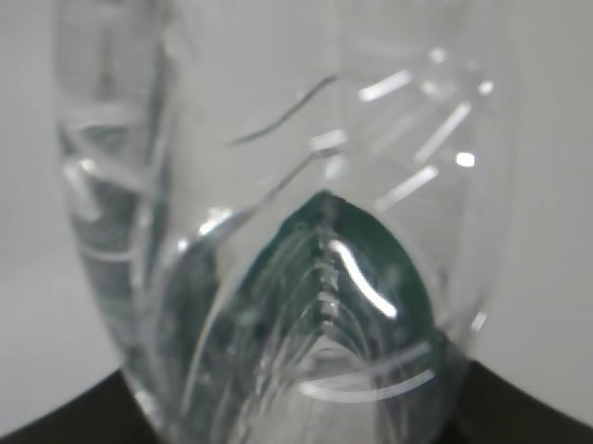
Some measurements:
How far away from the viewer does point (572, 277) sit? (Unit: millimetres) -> about 266mm
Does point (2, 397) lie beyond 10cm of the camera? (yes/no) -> yes
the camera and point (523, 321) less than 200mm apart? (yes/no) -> no
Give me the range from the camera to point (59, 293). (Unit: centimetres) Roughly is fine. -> about 31cm
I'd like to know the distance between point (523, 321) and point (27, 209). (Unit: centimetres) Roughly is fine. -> about 30cm
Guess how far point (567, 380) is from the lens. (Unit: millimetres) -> about 261mm
